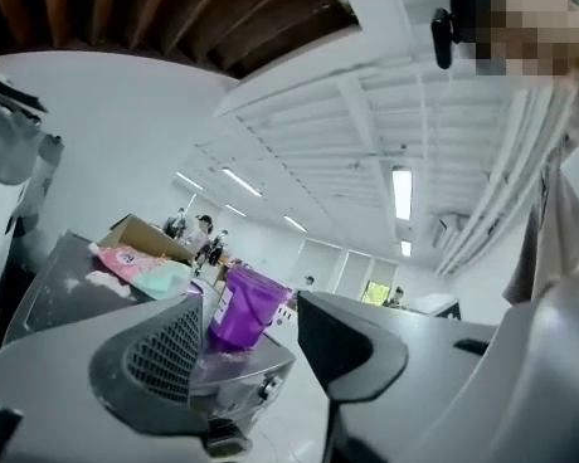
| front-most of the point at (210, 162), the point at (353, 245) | the point at (210, 162) |
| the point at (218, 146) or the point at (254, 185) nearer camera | the point at (218, 146) |
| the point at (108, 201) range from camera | 3.1 ft |
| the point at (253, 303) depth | 1.4 ft |
